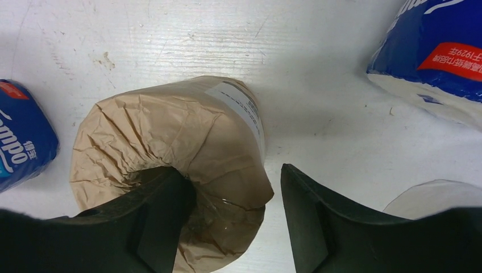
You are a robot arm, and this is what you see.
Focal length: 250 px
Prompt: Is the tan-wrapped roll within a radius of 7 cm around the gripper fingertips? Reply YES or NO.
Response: YES.

